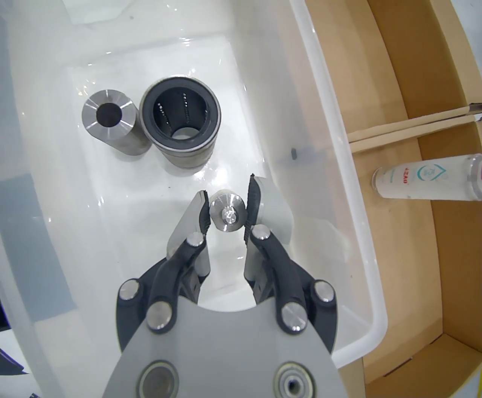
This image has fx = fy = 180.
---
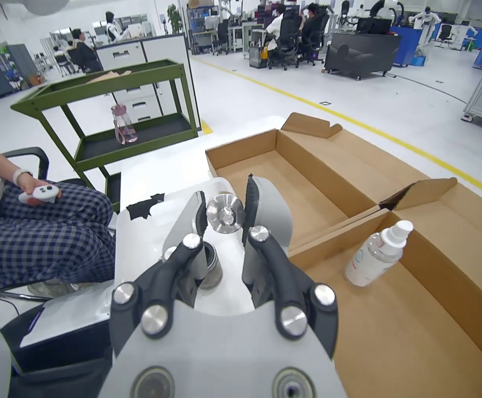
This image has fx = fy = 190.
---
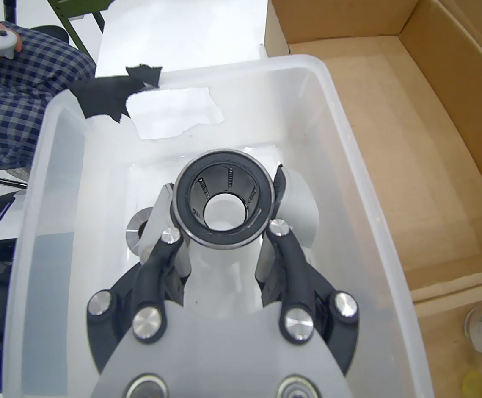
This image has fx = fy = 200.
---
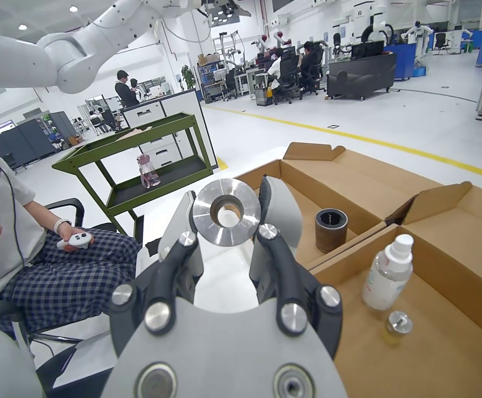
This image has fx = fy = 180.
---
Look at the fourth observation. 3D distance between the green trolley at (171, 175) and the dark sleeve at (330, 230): 1.167m
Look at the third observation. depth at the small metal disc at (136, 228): 0.150m
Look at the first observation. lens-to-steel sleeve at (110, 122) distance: 0.135m
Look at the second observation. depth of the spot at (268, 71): 3.639m
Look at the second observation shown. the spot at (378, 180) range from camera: 0.398m
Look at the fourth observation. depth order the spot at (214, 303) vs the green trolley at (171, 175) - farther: The green trolley at (171, 175)
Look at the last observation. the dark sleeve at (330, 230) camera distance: 0.305m
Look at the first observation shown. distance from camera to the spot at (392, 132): 0.146m
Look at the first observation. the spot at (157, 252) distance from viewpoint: 0.183m
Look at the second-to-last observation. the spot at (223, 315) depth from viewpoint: 0.180m
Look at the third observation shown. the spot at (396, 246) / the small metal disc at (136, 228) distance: 0.229m
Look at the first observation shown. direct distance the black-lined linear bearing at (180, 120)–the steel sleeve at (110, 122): 0.055m
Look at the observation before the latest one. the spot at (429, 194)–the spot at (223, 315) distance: 0.236m
